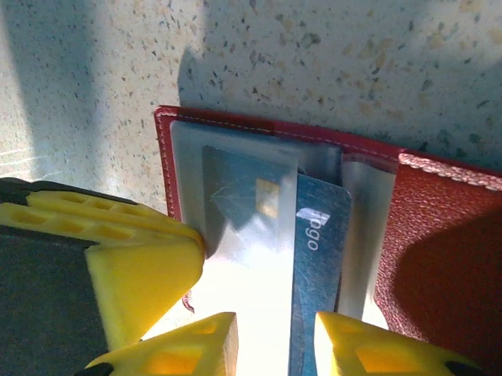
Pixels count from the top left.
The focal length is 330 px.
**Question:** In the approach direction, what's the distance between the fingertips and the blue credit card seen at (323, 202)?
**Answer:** Around 0.8 cm.

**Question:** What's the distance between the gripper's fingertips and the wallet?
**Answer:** Around 4.7 cm.

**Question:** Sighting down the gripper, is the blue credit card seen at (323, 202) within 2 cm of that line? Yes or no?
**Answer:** No.

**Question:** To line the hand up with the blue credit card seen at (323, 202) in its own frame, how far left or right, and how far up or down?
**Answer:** 1.2 cm to the right and 3.5 cm up.

